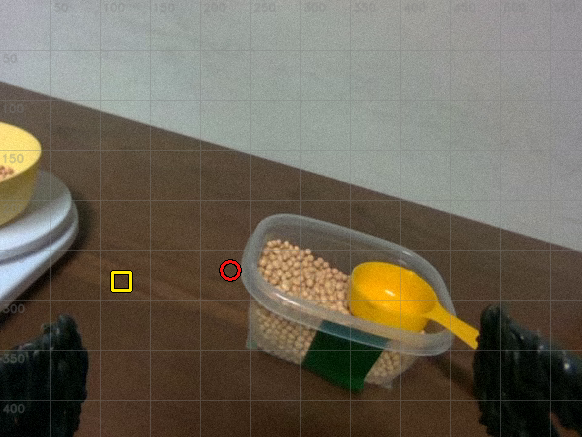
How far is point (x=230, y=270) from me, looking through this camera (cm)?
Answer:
37.2cm
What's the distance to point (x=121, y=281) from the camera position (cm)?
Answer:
32.6cm
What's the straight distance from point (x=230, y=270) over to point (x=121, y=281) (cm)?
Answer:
9.8cm
